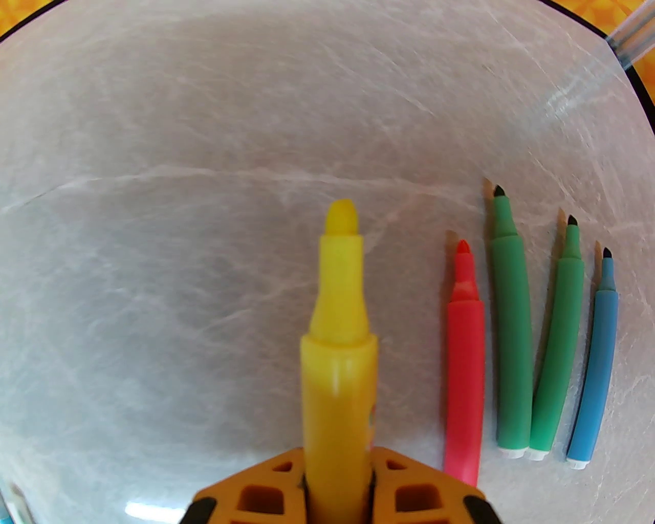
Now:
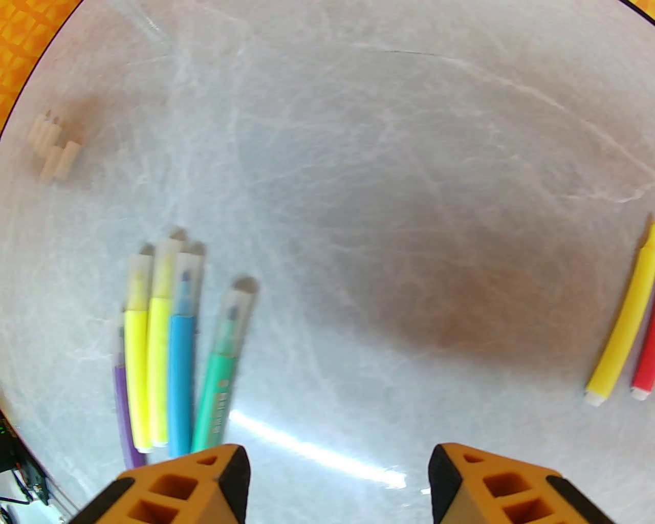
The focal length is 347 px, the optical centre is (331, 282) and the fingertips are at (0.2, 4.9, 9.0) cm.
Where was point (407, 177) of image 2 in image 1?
[51, 372]
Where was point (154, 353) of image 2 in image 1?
out of view
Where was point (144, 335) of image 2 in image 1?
out of view
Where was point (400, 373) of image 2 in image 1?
out of view
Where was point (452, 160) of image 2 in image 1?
[78, 335]
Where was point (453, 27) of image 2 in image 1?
[79, 128]
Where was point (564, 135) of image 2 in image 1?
[209, 217]
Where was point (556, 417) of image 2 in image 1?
out of view
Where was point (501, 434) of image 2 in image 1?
out of view
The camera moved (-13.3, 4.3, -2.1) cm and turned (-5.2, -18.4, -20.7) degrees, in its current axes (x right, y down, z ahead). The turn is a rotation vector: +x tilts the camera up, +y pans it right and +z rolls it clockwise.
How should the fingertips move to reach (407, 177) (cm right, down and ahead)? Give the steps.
Match in image 1: (51, 372)
Lens distortion: too large to triangulate
Estimated depth: about 17.2 cm
Right of the camera: about 3.9 cm
Down from the camera: about -5.5 cm
Offset = (right, down, depth) - fingertips = (3.9, -5.5, 17.2) - (0.2, 4.9, 9.0) = (3.7, -10.4, 8.2) cm
Between the fingers? no
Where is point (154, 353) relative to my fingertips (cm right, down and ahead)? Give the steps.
Match in image 1: out of view, so can't triangulate
Estimated depth: about 18.2 cm
Right of the camera: about -10.6 cm
Down from the camera: about 4.2 cm
Offset = (right, down, depth) - fingertips = (-10.6, 4.2, 18.2) - (0.2, 4.9, 9.0) = (-10.8, -0.7, 9.2) cm
Between the fingers? no
